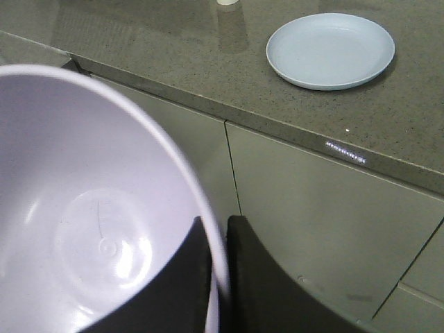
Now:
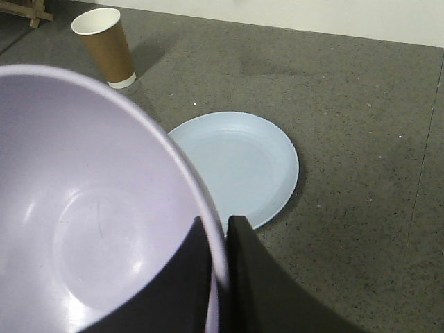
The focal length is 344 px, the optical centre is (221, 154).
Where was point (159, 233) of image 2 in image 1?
moved
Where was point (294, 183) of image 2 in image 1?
[392, 55]
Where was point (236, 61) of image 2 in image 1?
out of view
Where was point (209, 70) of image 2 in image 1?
out of view
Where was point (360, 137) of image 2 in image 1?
[439, 34]
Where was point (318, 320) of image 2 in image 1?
on the gripper
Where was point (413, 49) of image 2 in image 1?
out of view
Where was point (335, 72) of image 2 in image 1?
out of view
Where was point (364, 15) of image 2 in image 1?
out of view
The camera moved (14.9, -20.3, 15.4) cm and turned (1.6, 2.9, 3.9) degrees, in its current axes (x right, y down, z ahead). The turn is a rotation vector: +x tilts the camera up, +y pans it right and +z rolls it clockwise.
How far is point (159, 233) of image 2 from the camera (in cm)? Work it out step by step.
Same point in image 1: it moved, so can't triangulate
Depth by eye ~ 14.7 cm
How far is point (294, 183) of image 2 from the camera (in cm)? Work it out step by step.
Same point in image 1: (392, 55)
Lens distortion: small
Corrected for the turn = (392, 55) rotated by (-1.6, -2.9, -3.9) degrees = (363, 57)
Parallax in y = 57 - 183 = -126 px
Pixels from centre = 57 - 154 = -97 px
Depth = (focal length * move down - pixels from centre * move ahead) / parallax = (344 * (-20.3) - (-97) * 15.4) / (-126) = (-6983.2 - (-1493.8)) / (-126) = -5489.4 / (-126) = 43.6 cm
